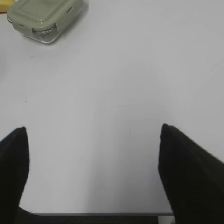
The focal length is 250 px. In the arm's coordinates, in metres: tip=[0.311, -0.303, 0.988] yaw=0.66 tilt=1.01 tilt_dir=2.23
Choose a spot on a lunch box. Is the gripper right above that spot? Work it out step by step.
Lunch box: pixel (46, 8)
Going straight down, the gripper lands at: (89, 213)
Offset right in the image ≈ -0.075 m
Offset up in the image ≈ 0.327 m
Image right, in the arm's axes = (cos(yaw), sin(yaw)) = (cos(0.66), sin(0.66)) = (0.790, 0.613)
Image up, in the arm's axes = (-sin(yaw), cos(yaw)) = (-0.613, 0.790)
Move = offset right · image right + offset up · image up = -0.075 · (0.790, 0.613) + 0.327 · (-0.613, 0.790) = (-0.260, 0.212) m
Goal = tip + move = (0.311, -0.303) + (-0.260, 0.212) = (0.051, -0.091) m
Distance to move = √((-0.260)² + 0.212²) = 0.335 m
Lined up (within 0.02 m)? 0.335 ≥ 0.02, so no
